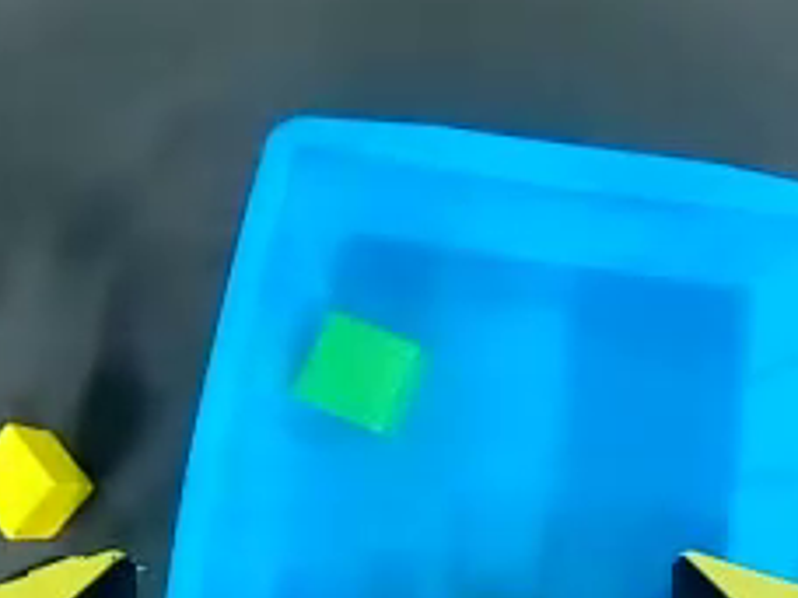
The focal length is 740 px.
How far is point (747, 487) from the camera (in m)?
0.23
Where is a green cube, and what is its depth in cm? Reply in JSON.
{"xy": [362, 368], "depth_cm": 22.1}
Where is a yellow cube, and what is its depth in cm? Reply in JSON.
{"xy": [29, 480], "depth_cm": 22.5}
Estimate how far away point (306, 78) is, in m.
0.29
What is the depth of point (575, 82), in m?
0.28
